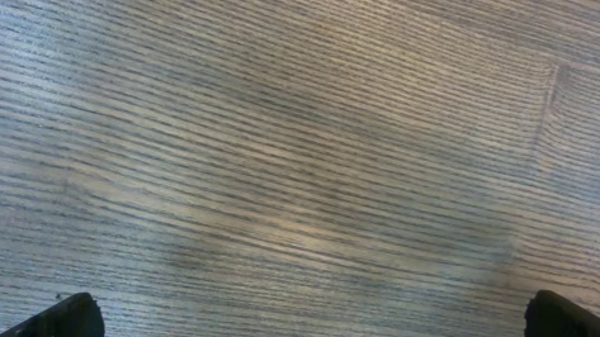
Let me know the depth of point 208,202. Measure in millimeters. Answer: 144 mm.
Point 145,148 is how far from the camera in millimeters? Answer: 141 mm.
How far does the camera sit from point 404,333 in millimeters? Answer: 156 mm.
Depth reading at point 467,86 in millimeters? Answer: 156 mm.
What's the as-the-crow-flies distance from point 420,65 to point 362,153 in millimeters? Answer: 40 mm.
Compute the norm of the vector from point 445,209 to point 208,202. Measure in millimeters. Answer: 89 mm.
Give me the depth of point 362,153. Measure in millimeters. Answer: 151 mm.
